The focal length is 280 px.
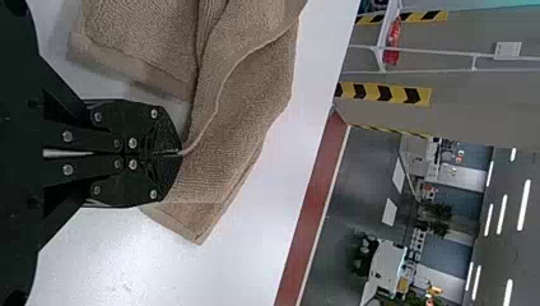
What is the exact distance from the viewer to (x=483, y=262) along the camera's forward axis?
928.2 cm

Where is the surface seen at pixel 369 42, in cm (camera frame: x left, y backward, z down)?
(-76.1, -218.5, -86.6)

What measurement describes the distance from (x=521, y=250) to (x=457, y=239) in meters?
6.72

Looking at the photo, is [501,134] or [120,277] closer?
[120,277]

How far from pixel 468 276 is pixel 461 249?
1.11 metres

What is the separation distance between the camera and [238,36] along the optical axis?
0.25 m

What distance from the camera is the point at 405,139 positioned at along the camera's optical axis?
251.52 inches

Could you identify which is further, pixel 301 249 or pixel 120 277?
pixel 301 249

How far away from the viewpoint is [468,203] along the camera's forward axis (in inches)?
473.10

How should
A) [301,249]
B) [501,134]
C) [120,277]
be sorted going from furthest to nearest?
[301,249] > [501,134] > [120,277]

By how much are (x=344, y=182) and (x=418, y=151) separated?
3.91 meters

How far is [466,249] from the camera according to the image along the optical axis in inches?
463.15

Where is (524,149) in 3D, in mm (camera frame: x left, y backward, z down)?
(-1961, -2151, -16)

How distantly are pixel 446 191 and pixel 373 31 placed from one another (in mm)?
12761

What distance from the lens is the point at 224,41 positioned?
9.64 inches

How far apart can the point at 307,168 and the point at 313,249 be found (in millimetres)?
2629

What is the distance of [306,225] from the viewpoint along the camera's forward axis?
2.58 m

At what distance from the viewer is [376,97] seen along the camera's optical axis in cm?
207.9

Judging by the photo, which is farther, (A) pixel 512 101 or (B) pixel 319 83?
(A) pixel 512 101

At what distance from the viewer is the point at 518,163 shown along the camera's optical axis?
7807 millimetres

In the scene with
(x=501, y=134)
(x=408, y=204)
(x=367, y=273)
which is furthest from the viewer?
(x=408, y=204)

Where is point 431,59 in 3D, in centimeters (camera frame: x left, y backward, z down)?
(-109.9, -192.2, -64.8)

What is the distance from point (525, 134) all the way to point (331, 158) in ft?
4.88
